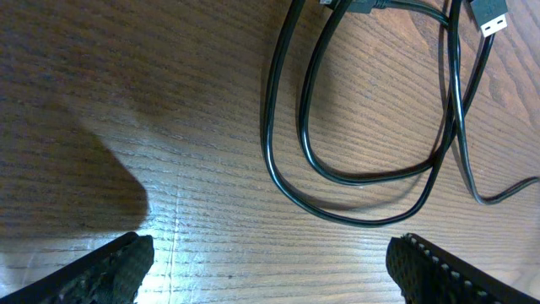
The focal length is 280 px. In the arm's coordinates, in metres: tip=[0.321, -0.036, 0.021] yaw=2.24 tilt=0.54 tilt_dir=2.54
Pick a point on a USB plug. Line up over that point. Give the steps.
USB plug: at (486, 12)
Where the gripper would land: (232, 207)
Offset right in the picture ≈ 0.161 m
Offset up in the picture ≈ 0.094 m
Picture right, in the arm's axes = (cos(yaw), sin(yaw)) = (cos(2.24), sin(2.24)) = (-0.620, 0.784)
Picture up, in the arm's axes = (-sin(yaw), cos(yaw)) = (-0.784, -0.620)
Move = offset right × picture right + offset up × picture up = 0.161 × (-0.620, 0.784) + 0.094 × (-0.784, -0.620) = (-0.174, 0.068) m
New position = tip + move = (0.321, -0.036) + (-0.174, 0.068) = (0.147, 0.032) m
Length of the move = √((-0.174)² + 0.068²) = 0.187 m
Lined up before moving (within 0.02 m)? 0.187 ≥ 0.02, so no
